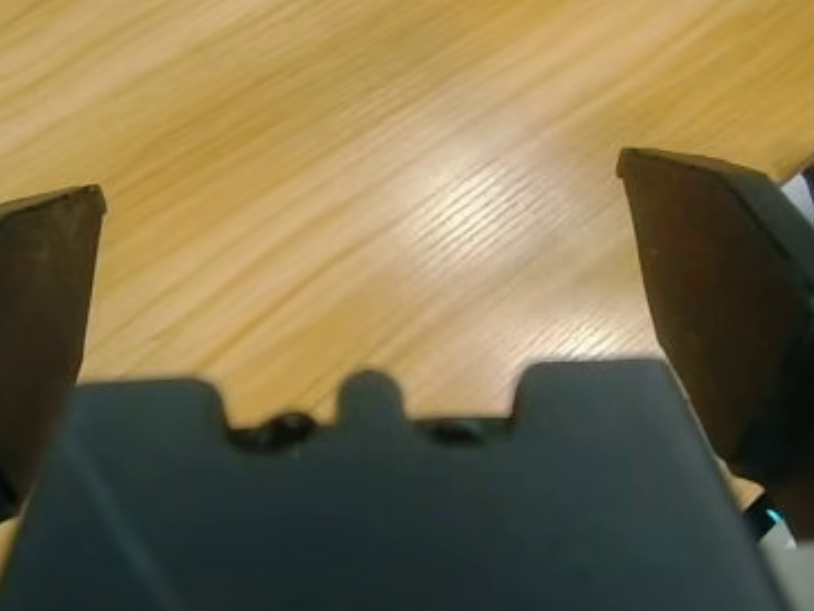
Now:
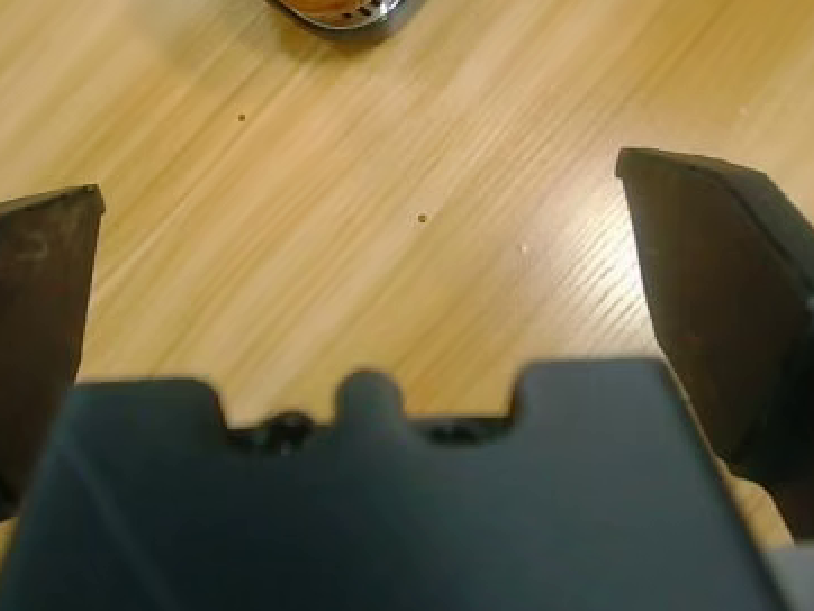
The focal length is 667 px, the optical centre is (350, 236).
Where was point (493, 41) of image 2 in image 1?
out of view
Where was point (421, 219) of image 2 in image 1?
out of view
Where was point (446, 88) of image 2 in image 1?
out of view
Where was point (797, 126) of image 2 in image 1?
out of view
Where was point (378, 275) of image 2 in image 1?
out of view
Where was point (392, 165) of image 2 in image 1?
out of view
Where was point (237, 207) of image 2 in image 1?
out of view
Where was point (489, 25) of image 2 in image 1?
out of view
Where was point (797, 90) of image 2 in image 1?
out of view
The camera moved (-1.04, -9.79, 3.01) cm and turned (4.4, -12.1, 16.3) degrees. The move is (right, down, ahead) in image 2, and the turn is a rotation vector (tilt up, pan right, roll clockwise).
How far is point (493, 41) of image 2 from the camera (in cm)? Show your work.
In image 1: out of view, so can't triangulate
Estimated depth ≈ 31.1 cm
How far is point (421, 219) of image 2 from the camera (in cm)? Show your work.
In image 1: out of view, so can't triangulate
Estimated depth ≈ 29.4 cm
